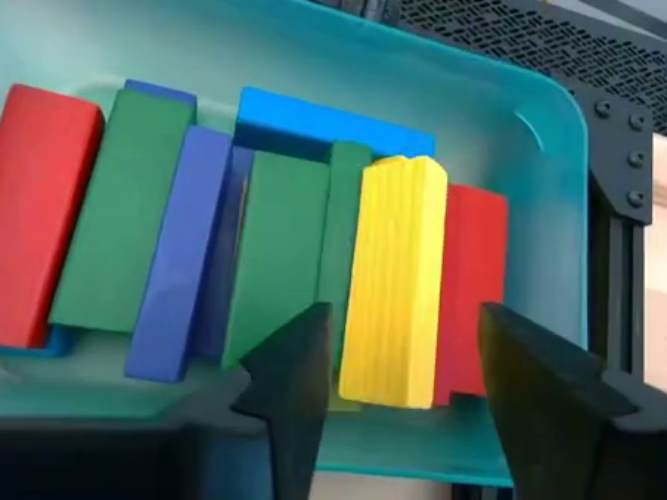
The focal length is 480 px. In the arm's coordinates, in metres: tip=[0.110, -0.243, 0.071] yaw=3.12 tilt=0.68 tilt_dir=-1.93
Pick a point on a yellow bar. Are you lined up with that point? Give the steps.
Yellow bar: pixel (393, 270)
Where the gripper would land, going straight down: (372, 328)
Error right in the picture ~ 0.006 m
Error up in the picture ~ 0.017 m
Picture right, in the arm's axes = (cos(yaw), sin(yaw)) = (cos(3.12), sin(3.12)) = (-1.000, 0.022)
Picture up, in the arm's axes = (-sin(yaw), cos(yaw)) = (-0.022, -1.000)
Move = error right * picture right + error up * picture up = 0.006 * (-1.000, 0.022) + 0.017 * (-0.022, -1.000) = (-0.006, -0.017) m
New position = tip + move = (0.110, -0.243) + (-0.006, -0.017) = (0.104, -0.260) m
Distance to move = sqrt((-0.006)**2 + (-0.017)**2) = 0.018 m
Lined up (within 0.02 m)? 0.018 < 0.02, so yes
